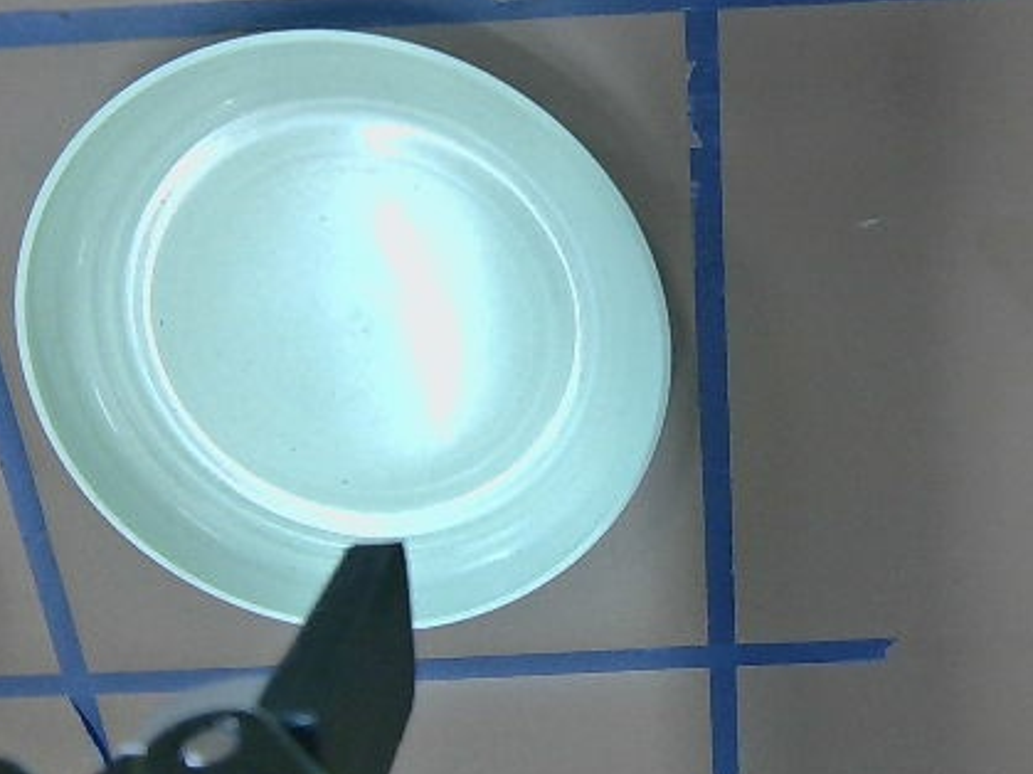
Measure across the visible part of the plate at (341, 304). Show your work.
True size ≈ 19.4 cm
Edge pixels: (15, 314), (666, 340)
Size in pixels = sqrt((666 - 15)^2 + (340 - 314)^2) = 652 px
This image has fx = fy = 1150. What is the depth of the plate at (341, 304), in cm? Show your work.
Depth = focal length * true size / size in pixels = 1150 * 19.4 / 652 = 34.2 cm
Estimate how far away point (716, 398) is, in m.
0.38
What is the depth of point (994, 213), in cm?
36.1
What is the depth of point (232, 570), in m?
0.38
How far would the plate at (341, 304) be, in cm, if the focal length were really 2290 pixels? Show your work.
Depth = focal length * true size / size in pixels = 2290 * 19.4 / 652 = 68.1 cm
